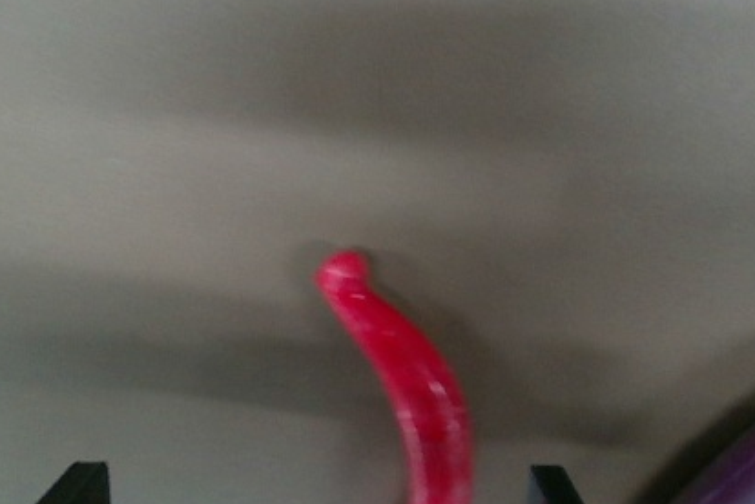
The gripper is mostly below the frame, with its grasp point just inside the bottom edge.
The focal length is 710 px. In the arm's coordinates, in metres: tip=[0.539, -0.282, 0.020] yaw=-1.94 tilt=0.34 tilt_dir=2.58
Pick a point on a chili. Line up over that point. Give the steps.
Chili: at (413, 444)
Going straight down, the gripper lands at: (333, 400)
Error right in the image ~ 0.022 m
Error up in the image ~ -0.004 m
Image right, in the arm's axes = (cos(yaw), sin(yaw)) = (cos(-1.94), sin(-1.94)) = (-0.361, -0.933)
Image up, in the arm's axes = (-sin(yaw), cos(yaw)) = (0.933, -0.361)
Move = error right * image right + error up * image up = 0.022 * (-0.361, -0.933) + (-0.004) * (0.933, -0.361) = (-0.012, -0.019) m
New position = tip + move = (0.539, -0.282) + (-0.012, -0.019) = (0.527, -0.301) m
Length of the move = sqrt((-0.012)**2 + (-0.019)**2) = 0.022 m
Lined up before the move (within 0.02 m)? 0.022 >= 0.02, so no
